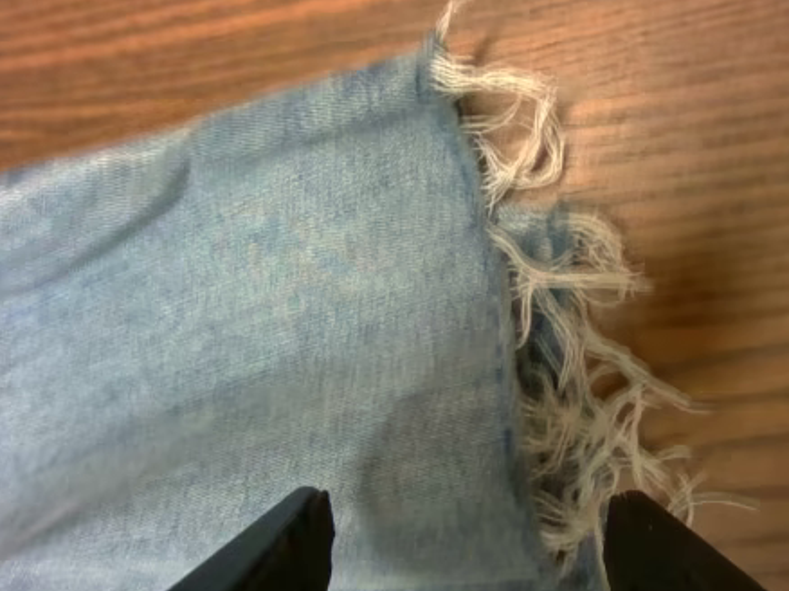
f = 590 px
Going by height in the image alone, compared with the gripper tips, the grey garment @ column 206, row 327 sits higher.
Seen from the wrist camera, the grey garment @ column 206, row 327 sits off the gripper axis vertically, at 3 mm up.
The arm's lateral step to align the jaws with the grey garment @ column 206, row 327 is 68 mm left.
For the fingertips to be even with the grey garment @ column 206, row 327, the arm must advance 63 mm.
